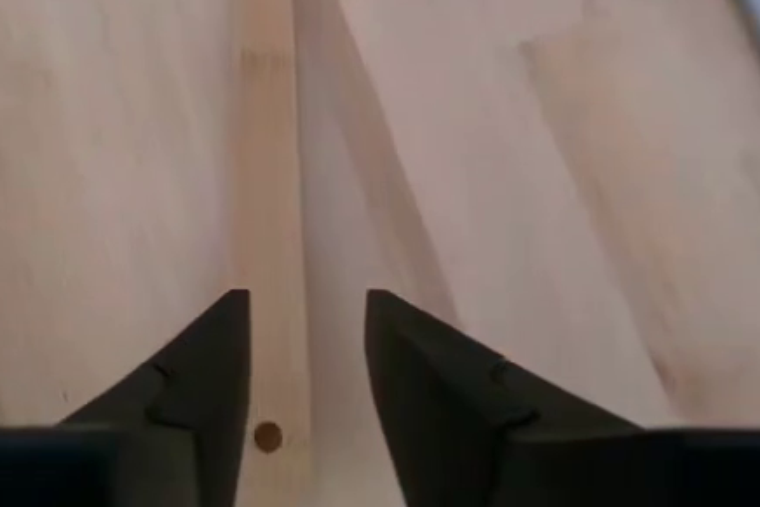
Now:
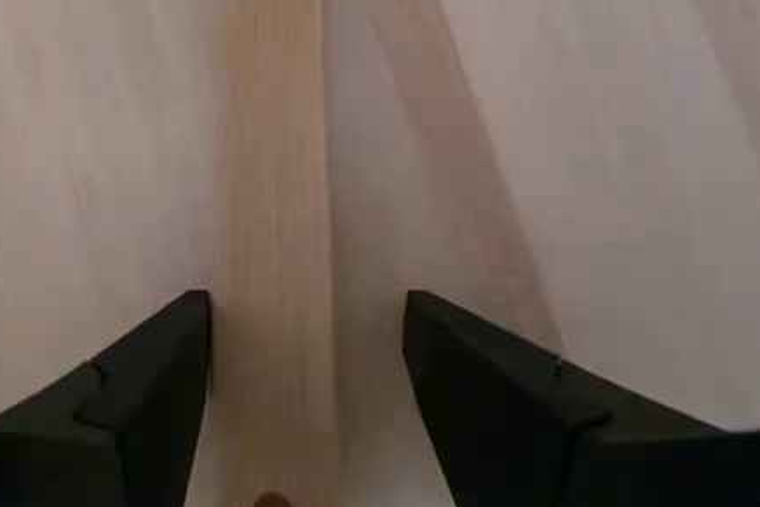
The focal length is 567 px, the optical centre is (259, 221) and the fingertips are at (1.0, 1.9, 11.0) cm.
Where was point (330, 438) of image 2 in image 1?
[304, 379]
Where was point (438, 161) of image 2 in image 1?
[378, 206]
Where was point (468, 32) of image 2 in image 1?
[396, 121]
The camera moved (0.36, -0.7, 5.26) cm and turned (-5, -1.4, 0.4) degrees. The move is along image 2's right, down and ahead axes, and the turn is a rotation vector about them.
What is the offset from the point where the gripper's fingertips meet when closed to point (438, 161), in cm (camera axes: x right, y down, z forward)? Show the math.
Same point in image 1: (378, 206)
Lens distortion: small
Without the rotation = (378, 206) rotated by (5, 1.4, -0.4) degrees = (393, 155)
Disparity in x = 393 - 438 = -45 px
Pixels from centre = 393 - 259 = 134 px
Depth = (focal length * move right - pixels from centre * move ahead) / disparity = (567 * 0.36 - 134 * 5.26) / (-45) = (204.12 - 704.84) / (-45) = -500.72 / (-45) = 11.1 cm
Right of the camera = (x - centre x) * depth / focal length = (438 - 259) * 11.1 / 567 = 3.5 cm
Down from the camera = (y - centre y) * depth / focal length = (161 - 221) * 11.1 / 567 = -1.2 cm
Offset = (right, down, depth) - fingertips = (3.5, -1.2, 11.1) - (1.0, 1.9, 11.0) = (2.5, -3.1, 0.1) cm
If I closed now, would that point be between the fingertips? no
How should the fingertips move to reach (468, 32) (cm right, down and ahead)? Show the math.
Same point in image 1: (396, 121)
Lens distortion: small
Without the rotation = (396, 121) rotated by (5, 1.4, -0.4) degrees = (413, 67)
Disparity in x = 413 - 468 = -55 px
Pixels from centre = 413 - 259 = 154 px
Depth = (focal length * move right - pixels from centre * move ahead) / disparity = (567 * 0.36 - 154 * 5.26) / (-55) = (204.12 - 810.04) / (-55) = -605.92 / (-55) = 11.0 cm
Right of the camera = (x - centre x) * depth / focal length = (468 - 259) * 11.0 / 567 = 4.1 cm
Down from the camera = (y - centre y) * depth / focal length = (32 - 221) * 11.0 / 567 = -3.7 cm
Offset = (right, down, depth) - fingertips = (4.1, -3.7, 11.0) - (1.0, 1.9, 11.0) = (3.1, -5.6, 0.0) cm
If I closed now, would that point be between the fingertips? no
